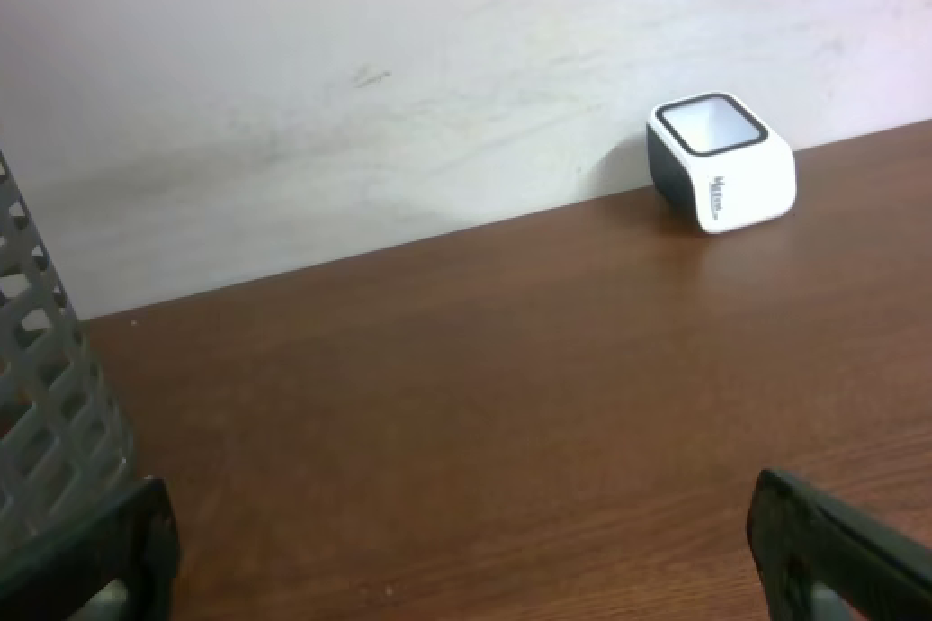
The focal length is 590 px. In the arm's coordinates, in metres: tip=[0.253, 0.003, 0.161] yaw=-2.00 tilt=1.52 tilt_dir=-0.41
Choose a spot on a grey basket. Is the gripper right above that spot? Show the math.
Grey basket: pixel (9, 438)
Where the gripper would land: below the image
Gap right in the image ≈ -0.230 m
Gap up in the image ≈ 0.133 m
Image right, in the arm's axes = (cos(yaw), sin(yaw)) = (cos(-2.00), sin(-2.00)) = (-0.416, -0.909)
Image up, in the arm's axes = (-sin(yaw), cos(yaw)) = (0.909, -0.416)
Move = gap right × image right + gap up × image up = -0.230 × (-0.416, -0.909) + 0.133 × (0.909, -0.416) = (0.217, 0.154) m
Goal = tip + move = (0.253, 0.003) + (0.217, 0.154) = (0.470, 0.157) m
Distance to move = √(0.217² + 0.154²) = 0.266 m
Lined up (within 0.02 m)? 0.266 ≥ 0.02, so no
